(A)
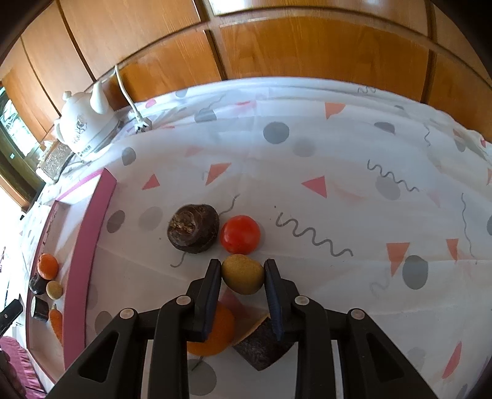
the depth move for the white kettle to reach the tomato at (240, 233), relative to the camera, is closer
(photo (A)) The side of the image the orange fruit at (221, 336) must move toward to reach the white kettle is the left.
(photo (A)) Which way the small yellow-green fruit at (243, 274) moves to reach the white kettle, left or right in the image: left.
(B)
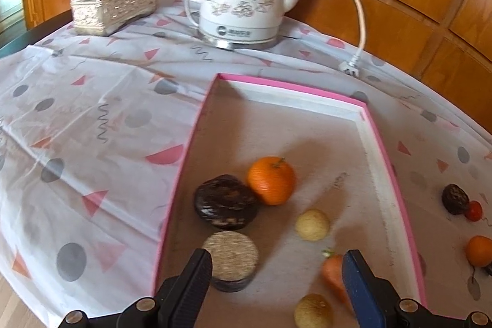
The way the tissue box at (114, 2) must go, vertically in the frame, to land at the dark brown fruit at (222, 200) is down.
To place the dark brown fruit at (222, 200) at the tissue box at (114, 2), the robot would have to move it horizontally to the left in the image.
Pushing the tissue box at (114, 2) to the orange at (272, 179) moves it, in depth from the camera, closer
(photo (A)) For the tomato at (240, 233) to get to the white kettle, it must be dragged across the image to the left.
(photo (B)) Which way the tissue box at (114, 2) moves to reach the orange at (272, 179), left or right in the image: right.
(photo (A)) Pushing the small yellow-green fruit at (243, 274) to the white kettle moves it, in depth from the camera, farther
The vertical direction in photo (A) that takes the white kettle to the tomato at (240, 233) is down.
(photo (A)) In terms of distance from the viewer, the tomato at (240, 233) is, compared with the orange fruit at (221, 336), farther.
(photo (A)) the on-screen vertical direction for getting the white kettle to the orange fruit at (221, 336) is down
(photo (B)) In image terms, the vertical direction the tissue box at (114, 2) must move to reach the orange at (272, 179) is down.
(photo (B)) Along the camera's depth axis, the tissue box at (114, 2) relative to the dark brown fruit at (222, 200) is farther.
